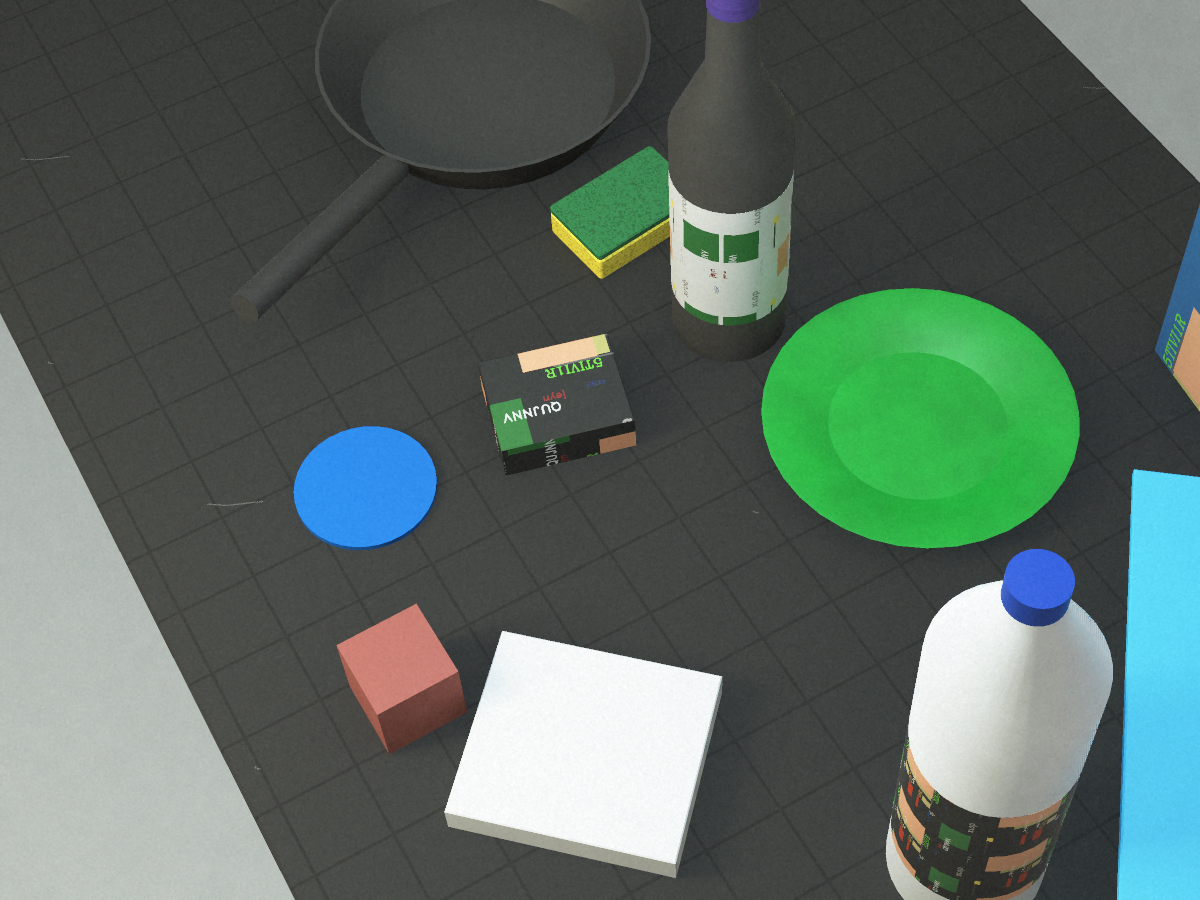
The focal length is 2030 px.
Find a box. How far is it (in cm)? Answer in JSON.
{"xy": [586, 753], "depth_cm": 115.8}
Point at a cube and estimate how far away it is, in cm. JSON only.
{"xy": [403, 678], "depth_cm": 115.6}
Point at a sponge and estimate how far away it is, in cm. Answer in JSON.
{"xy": [616, 213], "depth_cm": 137.3}
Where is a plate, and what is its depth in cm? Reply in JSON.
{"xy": [920, 418], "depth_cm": 129.7}
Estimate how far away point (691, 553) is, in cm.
125.4
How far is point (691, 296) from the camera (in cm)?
129.1
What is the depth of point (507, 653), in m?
1.196
